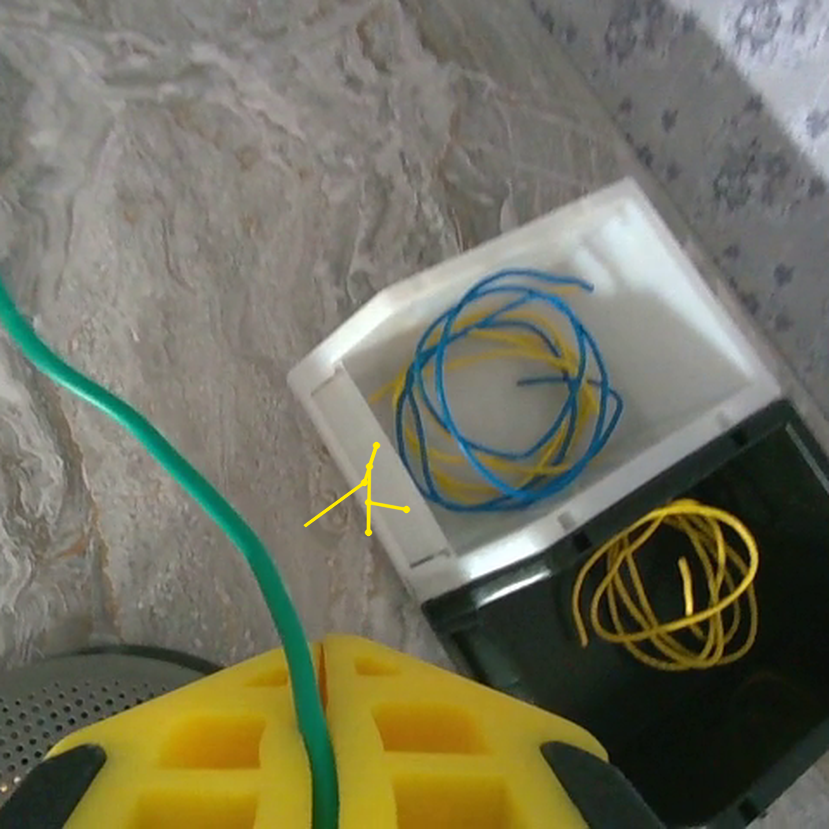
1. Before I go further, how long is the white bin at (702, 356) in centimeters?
It's 19cm long.
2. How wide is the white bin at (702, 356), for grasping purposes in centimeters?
Approximately 12cm.
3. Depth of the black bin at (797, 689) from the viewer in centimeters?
29cm, roughly.
